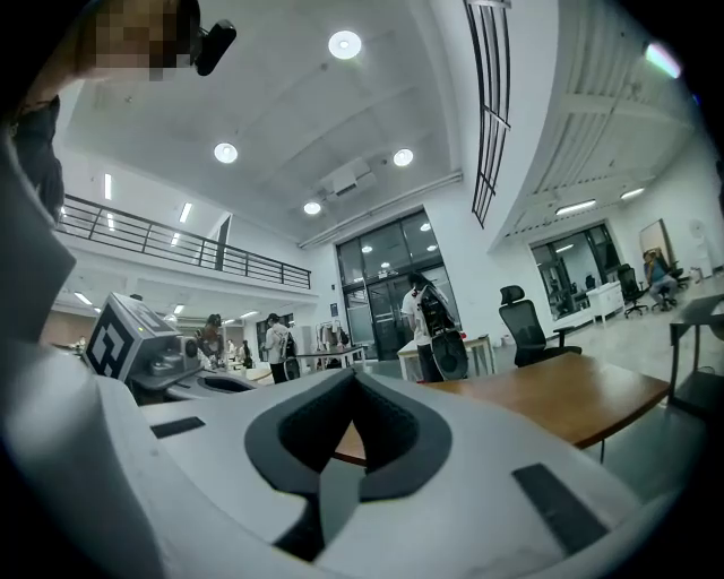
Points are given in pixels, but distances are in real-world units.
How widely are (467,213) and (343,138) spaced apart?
3.740 meters

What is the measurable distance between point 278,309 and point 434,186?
668.6cm

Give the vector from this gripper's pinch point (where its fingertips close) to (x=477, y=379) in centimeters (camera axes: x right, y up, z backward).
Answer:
(58.2, -38.9, -55.2)

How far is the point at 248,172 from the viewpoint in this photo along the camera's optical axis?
3498 mm

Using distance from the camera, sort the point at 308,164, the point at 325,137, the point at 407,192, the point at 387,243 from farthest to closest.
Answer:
1. the point at 387,243
2. the point at 407,192
3. the point at 308,164
4. the point at 325,137

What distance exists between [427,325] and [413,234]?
164.23 inches

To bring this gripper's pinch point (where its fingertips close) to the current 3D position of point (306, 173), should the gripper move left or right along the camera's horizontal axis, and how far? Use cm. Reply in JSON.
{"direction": "left", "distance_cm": 138.1}

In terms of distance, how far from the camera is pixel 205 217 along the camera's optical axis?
4.155 metres

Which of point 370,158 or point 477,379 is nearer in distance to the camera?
point 477,379

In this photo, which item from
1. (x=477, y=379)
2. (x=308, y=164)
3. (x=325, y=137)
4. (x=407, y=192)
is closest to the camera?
(x=477, y=379)

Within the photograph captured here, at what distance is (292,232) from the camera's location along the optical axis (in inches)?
228.08

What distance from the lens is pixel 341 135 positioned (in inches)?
125.88

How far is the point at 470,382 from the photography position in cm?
65.1

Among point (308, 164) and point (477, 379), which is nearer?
point (477, 379)

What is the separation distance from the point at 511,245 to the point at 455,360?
4090mm

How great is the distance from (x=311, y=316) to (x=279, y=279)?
175.4cm

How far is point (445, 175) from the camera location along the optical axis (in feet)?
13.665

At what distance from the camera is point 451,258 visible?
4.129m

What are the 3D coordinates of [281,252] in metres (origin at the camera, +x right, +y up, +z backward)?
(-2.551, 1.146, -5.387)

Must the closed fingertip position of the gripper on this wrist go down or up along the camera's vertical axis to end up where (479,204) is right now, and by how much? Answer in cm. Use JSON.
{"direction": "up", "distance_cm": 204.7}

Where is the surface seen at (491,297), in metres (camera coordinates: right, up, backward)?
(3.244, -0.267, -3.515)

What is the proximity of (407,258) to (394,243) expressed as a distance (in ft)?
2.204

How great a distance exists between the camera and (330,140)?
3.295 m

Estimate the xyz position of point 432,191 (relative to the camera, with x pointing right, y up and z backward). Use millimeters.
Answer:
(2273, 2884, -4532)

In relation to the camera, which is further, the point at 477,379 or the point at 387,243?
the point at 387,243

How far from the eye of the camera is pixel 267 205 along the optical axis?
4.706 m

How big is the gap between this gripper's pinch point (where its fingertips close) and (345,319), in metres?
5.571
